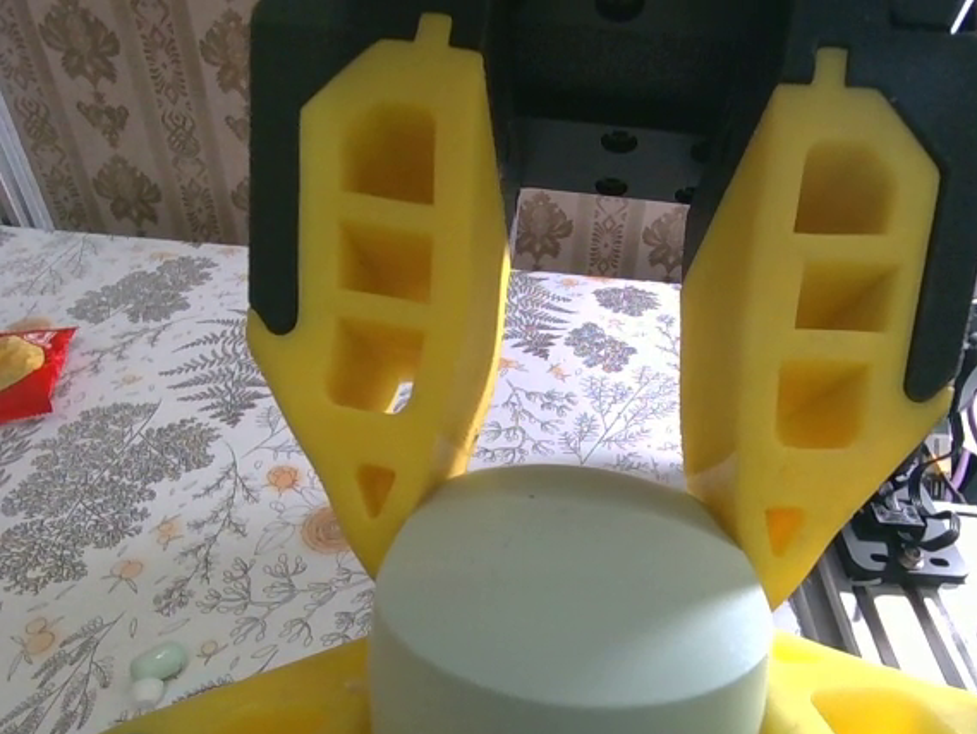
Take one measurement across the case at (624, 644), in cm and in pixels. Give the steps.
Actual span ≈ 3.8 cm
Edges: (370, 644), (768, 644)
Span in pixels = 768 − 370 = 398 px
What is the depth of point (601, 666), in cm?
5.7
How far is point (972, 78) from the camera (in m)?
0.071
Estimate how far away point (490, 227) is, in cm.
8.4
